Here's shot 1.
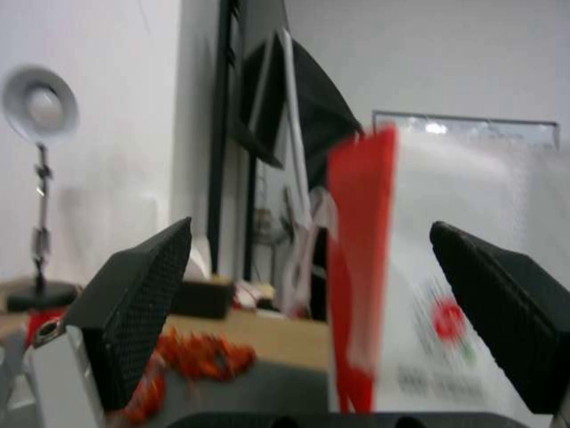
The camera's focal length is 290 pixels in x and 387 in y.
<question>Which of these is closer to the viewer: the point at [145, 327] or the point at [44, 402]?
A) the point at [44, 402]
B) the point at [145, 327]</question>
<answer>A) the point at [44, 402]</answer>
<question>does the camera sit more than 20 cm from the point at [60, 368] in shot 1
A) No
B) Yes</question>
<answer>A) No</answer>
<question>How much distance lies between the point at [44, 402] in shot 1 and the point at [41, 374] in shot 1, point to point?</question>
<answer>0.5 cm</answer>
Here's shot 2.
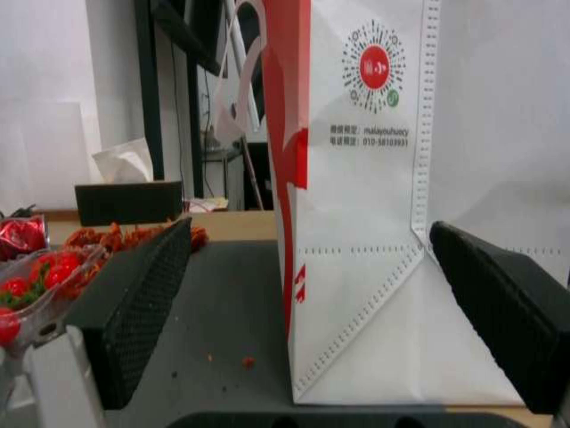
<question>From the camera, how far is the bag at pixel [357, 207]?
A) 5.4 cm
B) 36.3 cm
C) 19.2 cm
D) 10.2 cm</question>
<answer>C) 19.2 cm</answer>
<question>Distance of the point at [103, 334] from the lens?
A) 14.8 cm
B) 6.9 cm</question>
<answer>B) 6.9 cm</answer>
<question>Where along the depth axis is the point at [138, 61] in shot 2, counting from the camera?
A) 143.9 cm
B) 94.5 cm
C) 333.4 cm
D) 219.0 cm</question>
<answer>B) 94.5 cm</answer>
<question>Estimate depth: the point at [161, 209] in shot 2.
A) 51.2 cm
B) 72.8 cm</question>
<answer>B) 72.8 cm</answer>
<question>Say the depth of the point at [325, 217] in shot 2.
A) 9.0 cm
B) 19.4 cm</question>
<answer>B) 19.4 cm</answer>
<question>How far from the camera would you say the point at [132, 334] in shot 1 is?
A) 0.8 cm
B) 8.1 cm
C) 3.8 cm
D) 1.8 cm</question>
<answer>B) 8.1 cm</answer>
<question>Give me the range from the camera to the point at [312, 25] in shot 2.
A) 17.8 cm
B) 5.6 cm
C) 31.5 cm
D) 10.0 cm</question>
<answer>A) 17.8 cm</answer>
